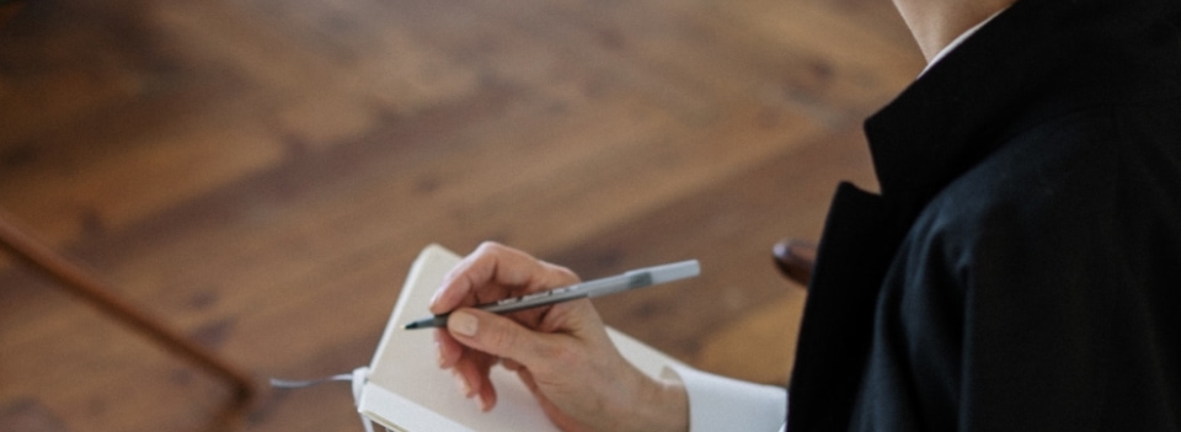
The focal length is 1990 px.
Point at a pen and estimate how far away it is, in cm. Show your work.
Position in the image: (581, 289)
Endpoints: (406, 326), (699, 265)
Size in pixels = √((699 - 406)² + (326 - 265)²) = 299 px
Actual size ≈ 14.0 cm
Depth = focal length · actual size / size in pixels = 1990 · 14.0 / 299 = 93.2 cm
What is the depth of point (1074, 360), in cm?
76.3
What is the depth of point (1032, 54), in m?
0.78
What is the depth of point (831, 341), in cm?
84.8
